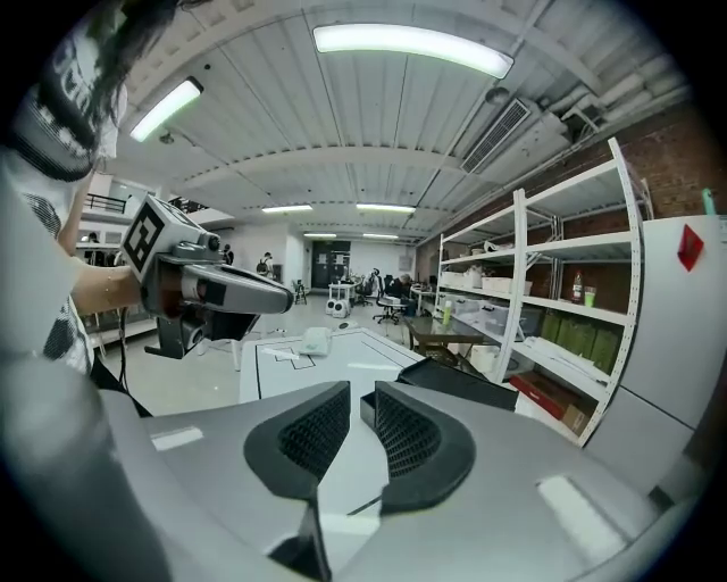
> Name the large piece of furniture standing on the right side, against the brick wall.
White metal shelving unit
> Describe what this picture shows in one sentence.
A fisheye view from a gripper shows a workshop-like room with a white table, a person at the left holding another gripper-like device, and white metal shelves beside a brick wall on the right.
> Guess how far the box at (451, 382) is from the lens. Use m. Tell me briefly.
0.35 m.
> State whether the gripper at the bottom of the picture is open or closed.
Slightly open
